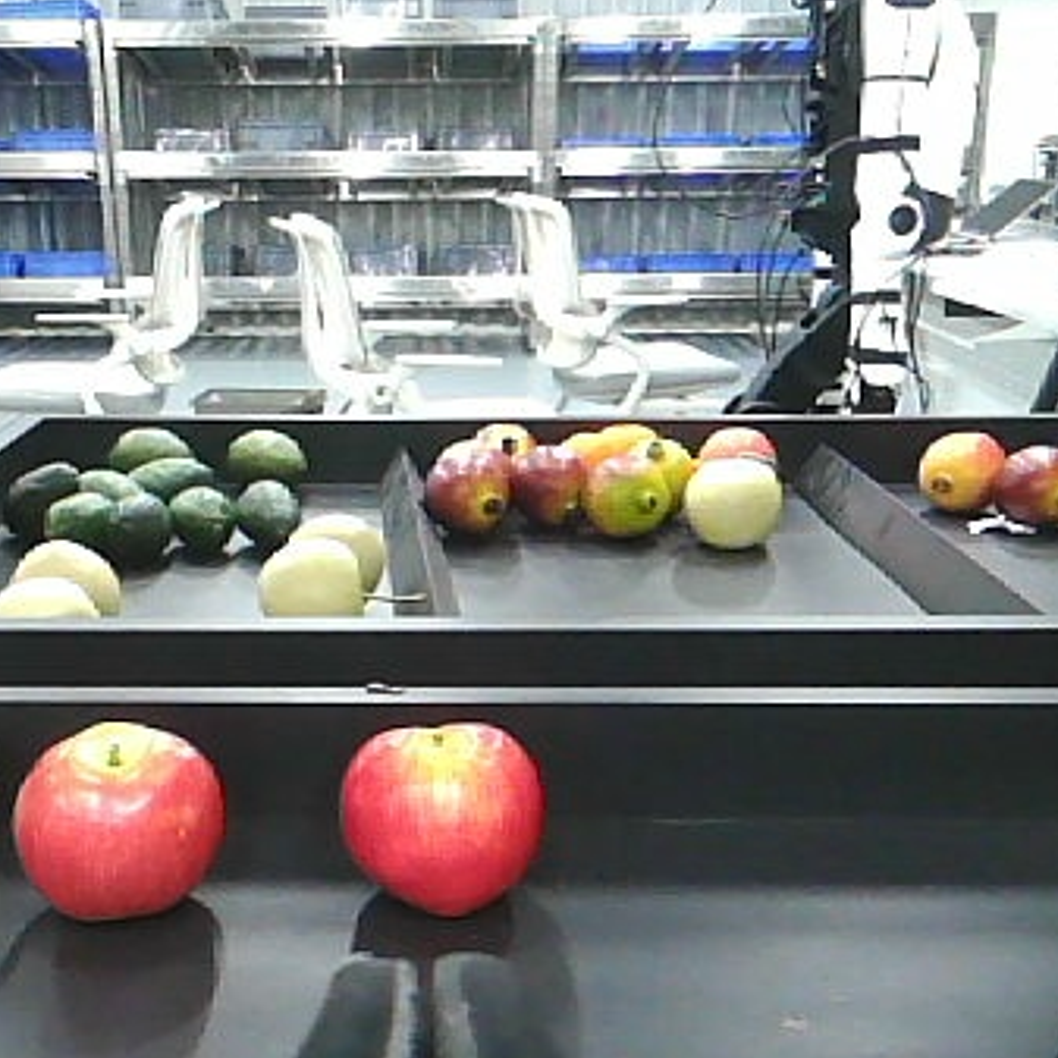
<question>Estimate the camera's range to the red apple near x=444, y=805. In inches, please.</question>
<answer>28.4in</answer>
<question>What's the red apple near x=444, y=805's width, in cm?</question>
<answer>9.5cm</answer>
